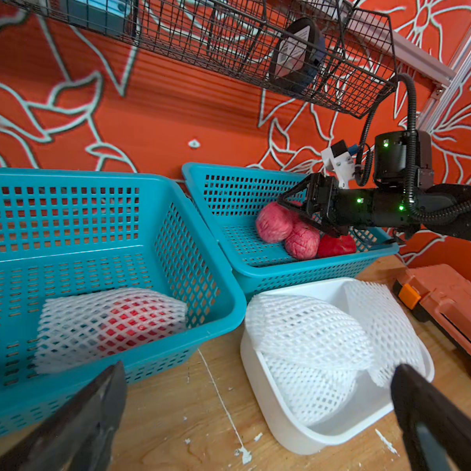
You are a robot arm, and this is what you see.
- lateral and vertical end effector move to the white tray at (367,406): 11.3 cm to the right; 19.6 cm down
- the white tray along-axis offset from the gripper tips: 10.7 cm
